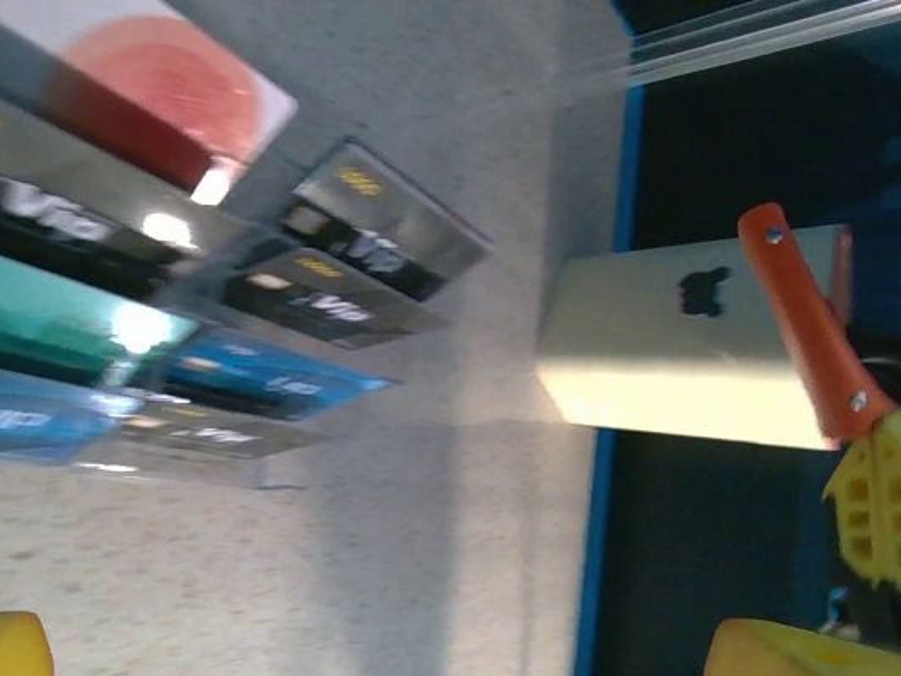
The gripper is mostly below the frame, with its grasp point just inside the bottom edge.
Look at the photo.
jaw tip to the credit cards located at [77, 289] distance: 5.0 in
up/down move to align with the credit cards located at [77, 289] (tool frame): up: 0.9 in
